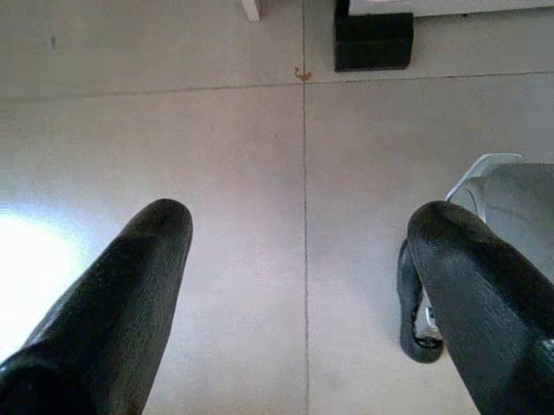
Tell me how far into the scene the tiled floor at pixel x=217, y=156 sits, measured from the camera. Answer in cm.

approximately 58.7 cm

Need depth of point x=301, y=115 from the camera. Answer in cm.

approximately 57.7 cm

How far are the tiled floor at pixel x=217, y=156 and point x=5, y=201 from each other? Answer in cm.

approximately 39.6 cm

I'd like the distance from the camera to point x=5, y=201. Answer in cm.

approximately 62.7 cm

What's the spatial distance between point x=497, y=201 and point x=336, y=91? Answer in cm.

approximately 39.5 cm

Measure point x=67, y=228 to point x=401, y=49, straight line. Answer in cm.

approximately 62.6 cm

Please tell me the depth of point x=401, y=49 as seen from the camera. Answer in cm.

approximately 53.2 cm

